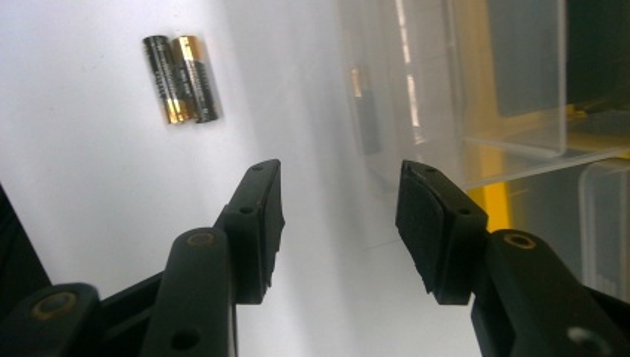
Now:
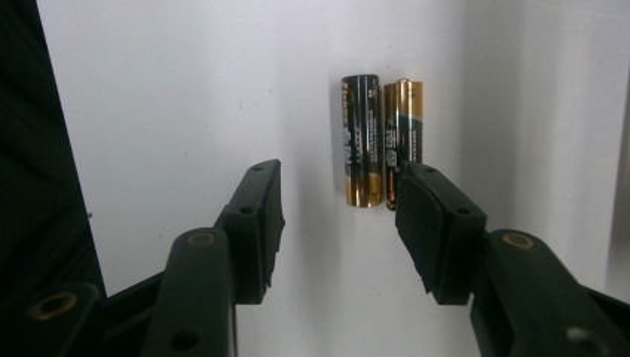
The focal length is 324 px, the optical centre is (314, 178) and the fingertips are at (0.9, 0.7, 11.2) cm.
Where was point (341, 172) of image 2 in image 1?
[159, 104]
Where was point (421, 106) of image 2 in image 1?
[198, 52]
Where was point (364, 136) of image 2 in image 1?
[164, 76]
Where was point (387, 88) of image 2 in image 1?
[173, 43]
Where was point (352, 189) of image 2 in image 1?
[167, 113]
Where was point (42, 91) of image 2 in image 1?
out of view
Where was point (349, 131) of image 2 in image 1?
[154, 74]
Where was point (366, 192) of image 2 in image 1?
[175, 113]
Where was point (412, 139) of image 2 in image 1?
[192, 73]
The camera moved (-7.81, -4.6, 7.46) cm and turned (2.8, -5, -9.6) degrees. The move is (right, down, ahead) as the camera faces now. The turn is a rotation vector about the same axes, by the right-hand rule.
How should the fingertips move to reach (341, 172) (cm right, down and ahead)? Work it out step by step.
Match in image 1: (159, 104)
Lens distortion: small
Without the rotation = (159, 104) rotated by (-2.8, 5, 9.6) degrees = (206, 101)
Parallax in x = 206 - 341 = -135 px
Pixels from centre = 206 - 314 = -108 px
Depth = (focal length * move right - pixels from centre * move ahead) / parallax = (324 * (-7.81) - (-108) * 7.46) / (-135) = (-2530.44 - (-805.68)) / (-135) = -1724.76 / (-135) = 12.8 cm
Right of the camera = (x - centre x) * depth / focal length = (341 - 314) * 12.8 / 324 = 1.1 cm
Down from the camera = (y - centre y) * depth / focal length = (172 - 178) * 12.8 / 324 = -0.2 cm
From the fingertips = (right, down, depth) - fingertips = (1.1, -0.2, 12.8) - (0.9, 0.7, 11.2) = (0.2, -0.9, 1.6) cm
Between the fingers? no
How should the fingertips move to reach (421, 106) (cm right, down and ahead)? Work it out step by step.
Match in image 1: (198, 52)
Lens distortion: small
Without the rotation = (198, 52) rotated by (-2.8, 5, 9.6) degrees = (251, 58)
Parallax in x = 251 - 421 = -170 px
Pixels from centre = 251 - 314 = -63 px
Depth = (focal length * move right - pixels from centre * move ahead) / parallax = (324 * (-7.81) - (-63) * 7.46) / (-170) = (-2530.44 - (-469.98)) / (-170) = -2060.46 / (-170) = 12.1 cm
Right of the camera = (x - centre x) * depth / focal length = (421 - 314) * 12.1 / 324 = 4.0 cm
Down from the camera = (y - centre y) * depth / focal length = (106 - 178) * 12.1 / 324 = -2.7 cm
From the fingertips = (right, down, depth) - fingertips = (4.0, -2.7, 12.1) - (0.9, 0.7, 11.2) = (3.1, -3.4, 0.9) cm
Between the fingers? no
